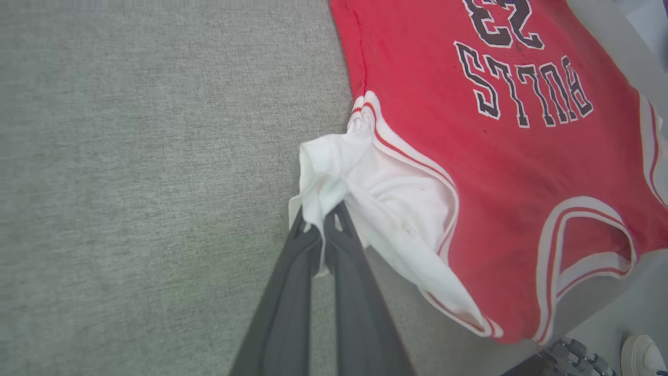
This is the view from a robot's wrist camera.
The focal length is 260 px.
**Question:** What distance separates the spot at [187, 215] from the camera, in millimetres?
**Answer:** 123 millimetres

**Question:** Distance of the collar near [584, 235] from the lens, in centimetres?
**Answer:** 19.5 centimetres

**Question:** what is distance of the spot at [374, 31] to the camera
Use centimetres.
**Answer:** 18.7 centimetres

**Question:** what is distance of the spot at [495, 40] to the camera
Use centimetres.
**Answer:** 22.5 centimetres

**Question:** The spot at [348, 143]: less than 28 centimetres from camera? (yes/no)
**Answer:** yes

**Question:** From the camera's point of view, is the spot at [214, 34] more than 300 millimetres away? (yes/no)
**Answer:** no

